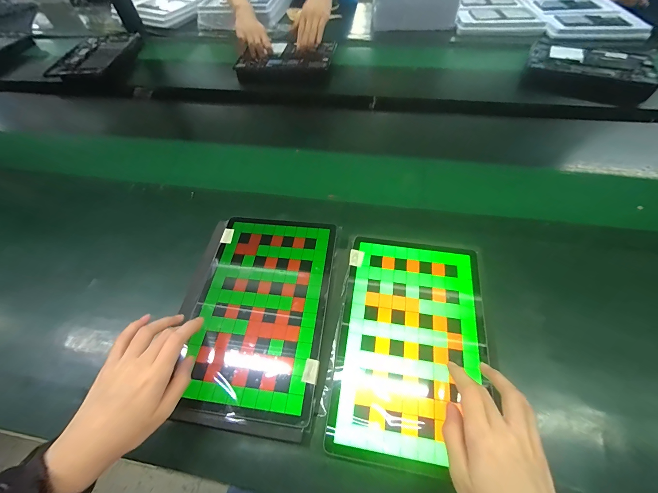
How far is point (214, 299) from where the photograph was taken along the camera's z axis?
36.4 centimetres

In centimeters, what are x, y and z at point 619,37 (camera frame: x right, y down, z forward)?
(74.0, -53.1, 71.4)

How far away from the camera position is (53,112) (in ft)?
2.65

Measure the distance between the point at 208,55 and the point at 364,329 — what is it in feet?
3.45

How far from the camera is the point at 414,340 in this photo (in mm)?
325

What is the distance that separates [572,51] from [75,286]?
44.96 inches

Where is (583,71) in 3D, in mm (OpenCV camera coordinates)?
(569, -390, 627)

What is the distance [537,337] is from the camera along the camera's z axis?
0.35 m

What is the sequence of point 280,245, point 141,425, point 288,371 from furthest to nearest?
point 280,245 > point 288,371 > point 141,425

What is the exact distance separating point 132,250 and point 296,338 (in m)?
0.32

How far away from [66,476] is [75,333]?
0.23 m

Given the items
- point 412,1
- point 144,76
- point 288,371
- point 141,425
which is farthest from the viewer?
point 144,76

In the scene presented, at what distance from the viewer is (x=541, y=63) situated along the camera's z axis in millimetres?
647

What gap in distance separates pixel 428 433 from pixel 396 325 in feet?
0.36

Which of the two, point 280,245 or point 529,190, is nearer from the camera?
point 280,245

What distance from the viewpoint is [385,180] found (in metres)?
0.53

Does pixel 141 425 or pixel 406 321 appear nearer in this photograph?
pixel 141 425

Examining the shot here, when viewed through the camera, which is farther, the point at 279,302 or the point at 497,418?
the point at 279,302

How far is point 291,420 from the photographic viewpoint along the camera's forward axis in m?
0.29

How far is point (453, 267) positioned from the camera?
36.9 centimetres

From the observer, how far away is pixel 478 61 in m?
0.83

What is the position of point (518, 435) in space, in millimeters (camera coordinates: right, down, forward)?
(150, 149, 221)

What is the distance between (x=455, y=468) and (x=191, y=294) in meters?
0.34
